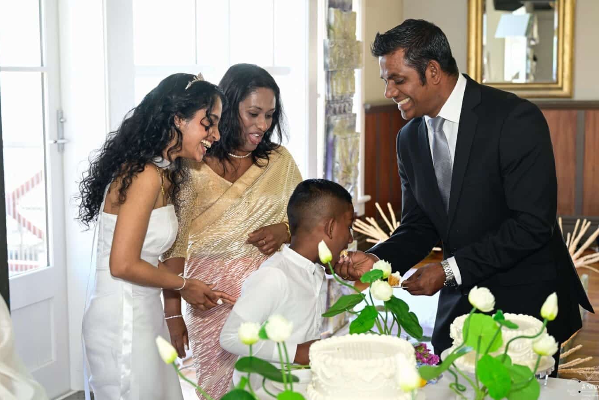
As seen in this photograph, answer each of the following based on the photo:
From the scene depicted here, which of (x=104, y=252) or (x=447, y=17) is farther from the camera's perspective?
(x=447, y=17)

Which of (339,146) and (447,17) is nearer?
(339,146)

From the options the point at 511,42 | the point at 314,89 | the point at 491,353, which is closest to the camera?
the point at 491,353

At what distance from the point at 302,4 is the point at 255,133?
9.05 ft

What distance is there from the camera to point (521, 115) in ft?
6.65

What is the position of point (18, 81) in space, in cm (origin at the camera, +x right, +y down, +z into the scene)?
(-111, -47, 312)

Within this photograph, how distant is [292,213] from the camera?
2.03 meters

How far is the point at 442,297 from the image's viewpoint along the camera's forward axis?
222 centimetres

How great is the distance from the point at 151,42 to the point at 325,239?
83.6 inches

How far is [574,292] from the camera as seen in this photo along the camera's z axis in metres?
2.14

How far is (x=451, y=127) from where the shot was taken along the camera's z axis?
215 cm

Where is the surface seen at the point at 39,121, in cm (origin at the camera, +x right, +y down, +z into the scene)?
(-106, -32, 323)

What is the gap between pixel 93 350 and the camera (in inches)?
83.3

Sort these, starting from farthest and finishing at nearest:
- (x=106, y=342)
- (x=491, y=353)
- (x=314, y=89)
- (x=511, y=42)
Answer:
(x=511, y=42), (x=314, y=89), (x=106, y=342), (x=491, y=353)

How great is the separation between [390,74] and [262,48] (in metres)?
2.81

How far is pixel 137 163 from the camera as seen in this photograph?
204 centimetres

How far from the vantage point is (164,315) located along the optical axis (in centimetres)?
230

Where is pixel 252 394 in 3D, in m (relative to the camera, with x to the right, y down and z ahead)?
(-0.06, 0.25, 1.02)

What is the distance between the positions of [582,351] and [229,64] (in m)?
2.53

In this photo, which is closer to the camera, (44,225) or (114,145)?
(114,145)

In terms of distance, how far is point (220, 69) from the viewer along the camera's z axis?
427 centimetres

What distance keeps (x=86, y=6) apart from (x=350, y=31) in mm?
2514

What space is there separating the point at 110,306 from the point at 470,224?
990 mm
